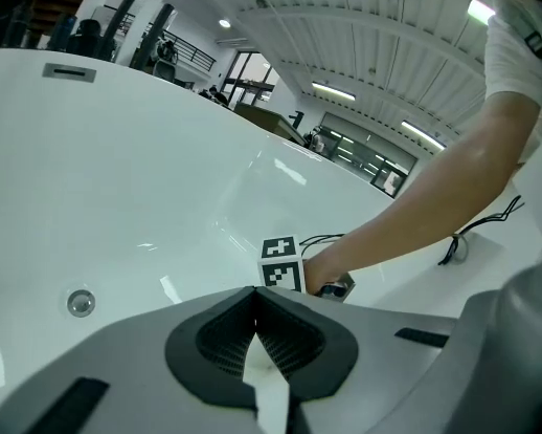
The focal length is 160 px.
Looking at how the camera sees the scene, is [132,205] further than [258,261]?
Yes

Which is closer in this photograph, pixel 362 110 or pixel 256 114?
pixel 256 114

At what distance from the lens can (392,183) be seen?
14.482ft

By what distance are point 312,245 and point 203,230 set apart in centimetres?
40.6

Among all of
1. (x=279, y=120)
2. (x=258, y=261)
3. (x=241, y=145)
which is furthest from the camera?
(x=279, y=120)

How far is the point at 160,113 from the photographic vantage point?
10.78 inches

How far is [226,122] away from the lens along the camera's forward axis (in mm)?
461

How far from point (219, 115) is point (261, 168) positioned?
26.2 cm

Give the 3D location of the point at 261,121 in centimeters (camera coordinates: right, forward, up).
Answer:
(-6.0, 105.2, 70.8)

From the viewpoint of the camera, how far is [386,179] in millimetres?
4465

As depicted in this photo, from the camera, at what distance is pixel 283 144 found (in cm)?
61.1

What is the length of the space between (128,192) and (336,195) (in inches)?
25.33

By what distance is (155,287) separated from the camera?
306 mm

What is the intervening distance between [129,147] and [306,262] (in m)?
0.432

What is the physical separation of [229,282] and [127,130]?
47.5cm

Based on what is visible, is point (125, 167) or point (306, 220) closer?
point (125, 167)

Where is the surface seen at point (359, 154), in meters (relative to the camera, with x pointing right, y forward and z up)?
(2.868, 4.596, 1.950)

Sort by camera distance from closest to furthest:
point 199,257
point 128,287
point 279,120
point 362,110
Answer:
point 128,287, point 199,257, point 279,120, point 362,110

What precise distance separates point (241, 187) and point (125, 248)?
1.528 ft

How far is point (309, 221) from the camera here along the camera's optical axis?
23.08 inches

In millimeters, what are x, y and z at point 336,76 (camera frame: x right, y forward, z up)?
(1610, 2796, 3198)

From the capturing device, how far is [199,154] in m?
0.423

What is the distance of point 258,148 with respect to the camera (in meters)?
0.626
